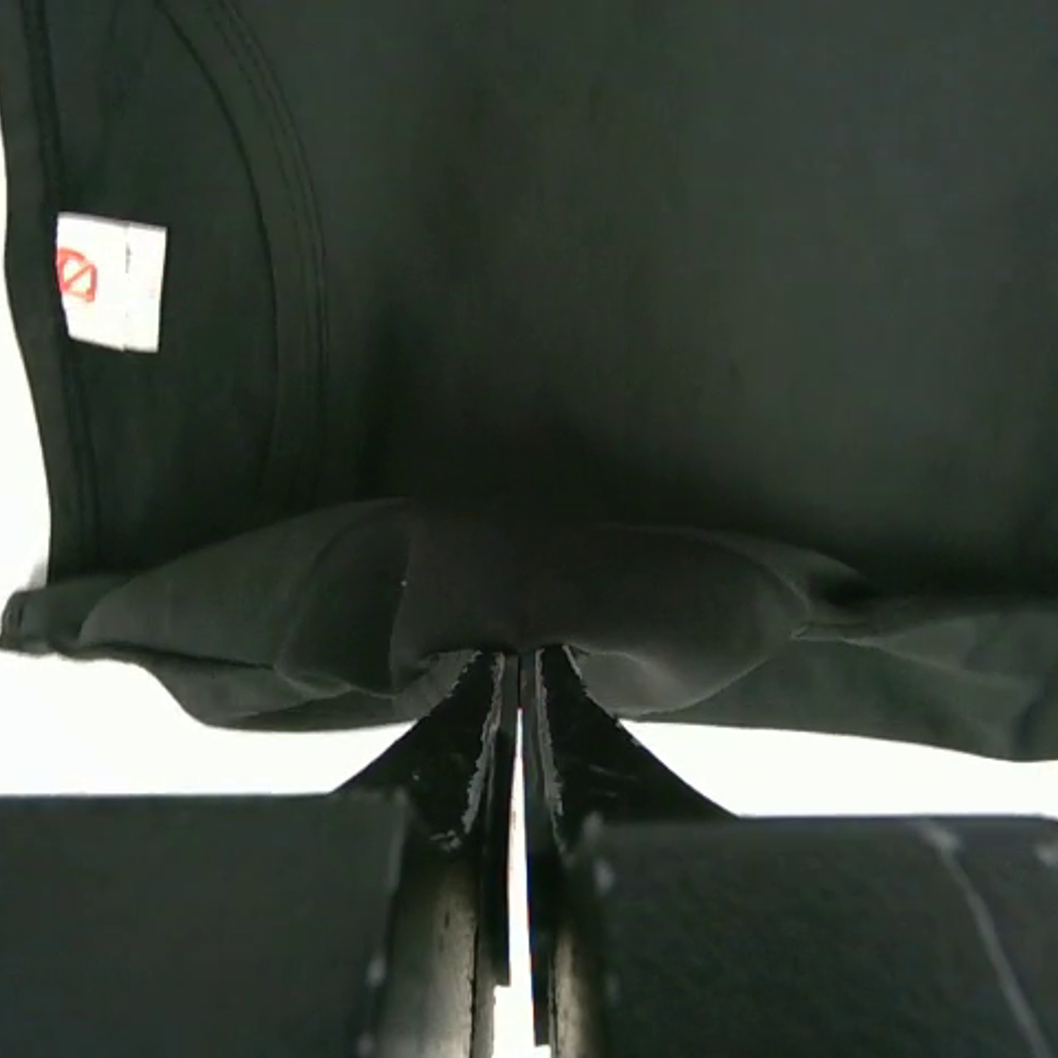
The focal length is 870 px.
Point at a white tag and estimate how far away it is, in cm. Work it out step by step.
Position in the image: (109, 258)
Edges: (103, 344), (112, 221)
Span in the image = √((112 − 103)² + (344 − 221)²) = 123 px
Physical span ≈ 3.1 cm
Distance from the camera = focal length × physical span ÷ span in the image = 870 × 3.1 ÷ 123 = 21.9 cm
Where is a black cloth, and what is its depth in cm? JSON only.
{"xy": [754, 353], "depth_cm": 26.8}
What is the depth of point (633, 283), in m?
0.25
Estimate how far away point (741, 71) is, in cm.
24.1
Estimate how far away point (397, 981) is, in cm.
3.7
